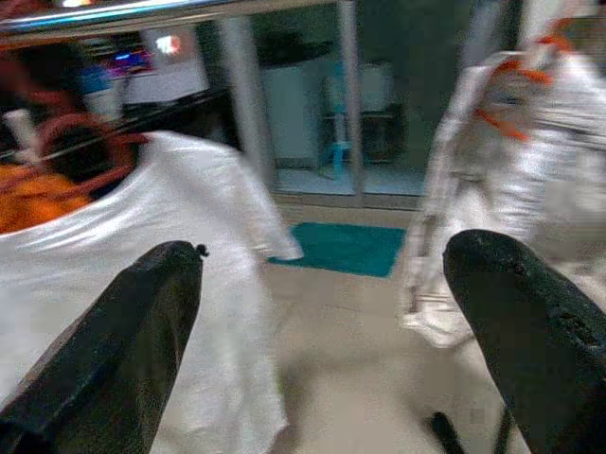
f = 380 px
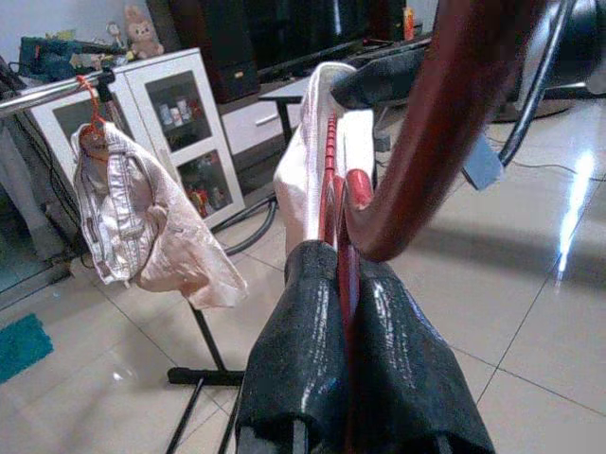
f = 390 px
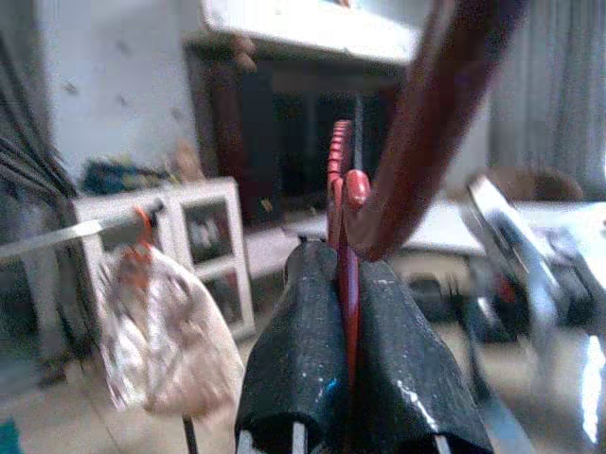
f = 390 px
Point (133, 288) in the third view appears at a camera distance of 0.815 m.
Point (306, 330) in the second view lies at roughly 0.062 m from the camera.
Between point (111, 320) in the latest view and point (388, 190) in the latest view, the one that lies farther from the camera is point (111, 320) in the latest view.
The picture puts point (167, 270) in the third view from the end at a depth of 0.082 m.
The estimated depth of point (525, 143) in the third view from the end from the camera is 0.380 m.
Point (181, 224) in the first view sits 0.377 m from the camera.
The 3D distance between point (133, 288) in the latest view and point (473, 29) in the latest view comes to 0.872 m.
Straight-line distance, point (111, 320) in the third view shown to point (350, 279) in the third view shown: 0.873 m.
